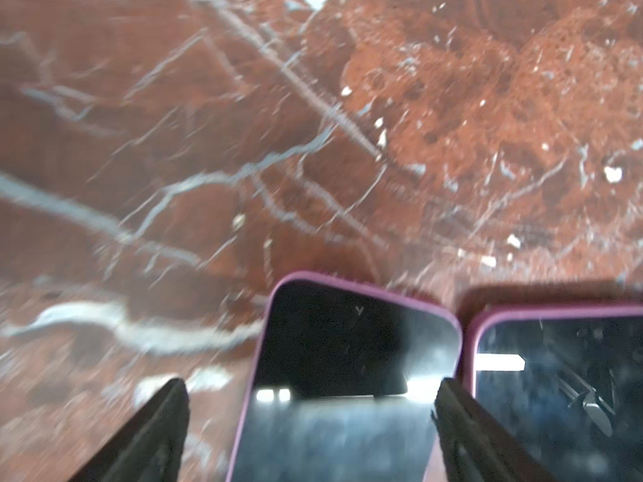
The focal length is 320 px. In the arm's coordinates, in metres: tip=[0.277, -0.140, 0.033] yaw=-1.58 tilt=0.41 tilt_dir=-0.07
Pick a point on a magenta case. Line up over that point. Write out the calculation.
Magenta case: pixel (302, 275)
Where the gripper would land: (310, 361)
Error right in the picture ≈ -0.003 m
Error up in the picture ≈ 0.029 m
Picture right, in the arm's axes = (cos(yaw), sin(yaw)) = (cos(-1.58), sin(-1.58)) = (-0.009, -1.000)
Picture up, in the arm's axes = (-sin(yaw), cos(yaw)) = (1.000, -0.009)
Move = error right × picture right + error up × picture up = -0.003 × (-0.009, -1.000) + 0.029 × (1.000, -0.009) = (0.029, 0.003) m
New position = tip + move = (0.277, -0.140) + (0.029, 0.003) = (0.306, -0.137) m
Length of the move = √(0.029² + 0.003²) = 0.029 m
Lined up before moving (within 0.02 m)? 0.029 ≥ 0.02, so no
